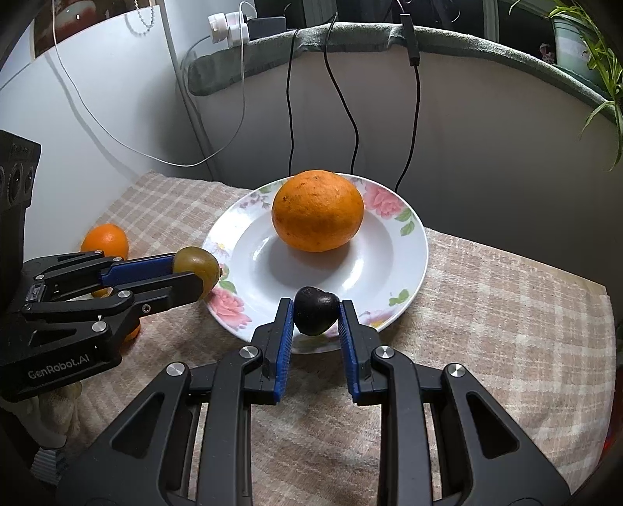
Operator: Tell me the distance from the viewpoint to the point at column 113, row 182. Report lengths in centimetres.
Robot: 34.8 cm
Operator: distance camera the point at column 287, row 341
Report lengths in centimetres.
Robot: 9.1 cm
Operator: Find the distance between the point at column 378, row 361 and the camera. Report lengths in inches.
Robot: 2.9 in
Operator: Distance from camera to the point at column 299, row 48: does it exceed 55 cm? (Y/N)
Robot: N
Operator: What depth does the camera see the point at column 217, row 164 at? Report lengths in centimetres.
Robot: 53.3 cm
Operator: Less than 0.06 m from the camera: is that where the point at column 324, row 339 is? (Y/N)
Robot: N
